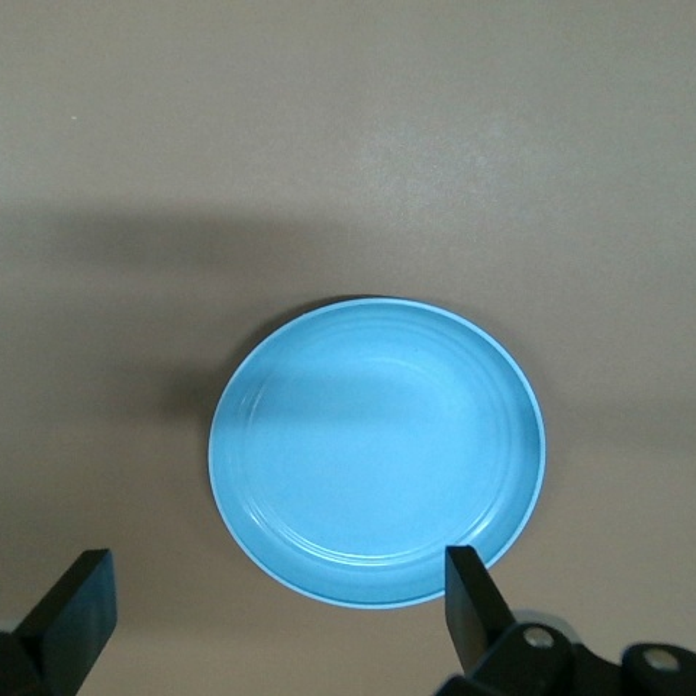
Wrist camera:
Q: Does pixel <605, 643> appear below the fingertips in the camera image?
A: Yes.
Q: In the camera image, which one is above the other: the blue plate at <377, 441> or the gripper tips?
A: In the camera image, the blue plate at <377, 441> is above the gripper tips.
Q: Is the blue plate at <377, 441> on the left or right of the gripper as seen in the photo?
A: Right, no doubt.
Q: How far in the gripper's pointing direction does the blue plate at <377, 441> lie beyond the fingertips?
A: 180 mm from the fingertips.
